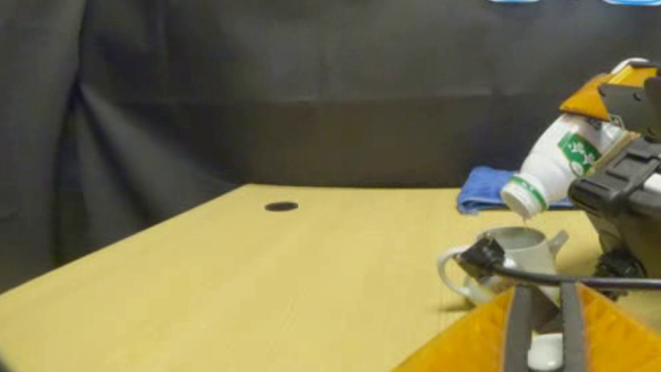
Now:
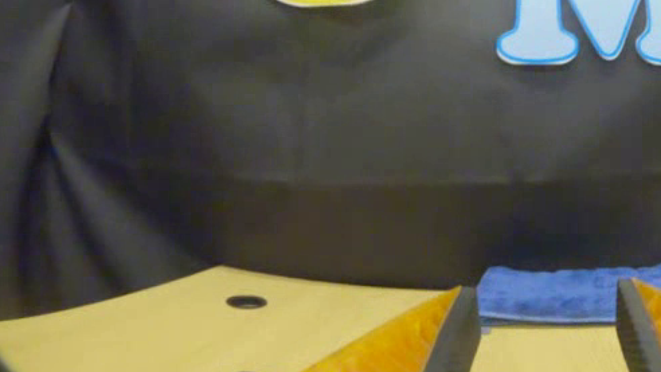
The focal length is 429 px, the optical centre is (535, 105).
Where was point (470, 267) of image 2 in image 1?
[460, 167]
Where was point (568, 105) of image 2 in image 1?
[539, 34]
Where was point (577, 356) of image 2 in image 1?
[542, 223]
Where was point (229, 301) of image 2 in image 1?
[266, 207]
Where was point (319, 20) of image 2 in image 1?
out of view
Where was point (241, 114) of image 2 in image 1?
[271, 50]
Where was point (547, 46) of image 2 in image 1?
out of view
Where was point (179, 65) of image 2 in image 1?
[211, 12]
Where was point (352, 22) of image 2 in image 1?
out of view
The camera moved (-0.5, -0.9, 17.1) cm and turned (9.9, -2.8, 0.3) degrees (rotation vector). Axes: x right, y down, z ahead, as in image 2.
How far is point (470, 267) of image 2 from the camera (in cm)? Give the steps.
In image 1: (460, 167)
Lens distortion: too large to triangulate
Depth by eye ≈ 59.9 cm
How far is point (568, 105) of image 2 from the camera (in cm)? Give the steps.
In image 1: (539, 34)
Lens distortion: too large to triangulate
Depth by eye ≈ 63.7 cm
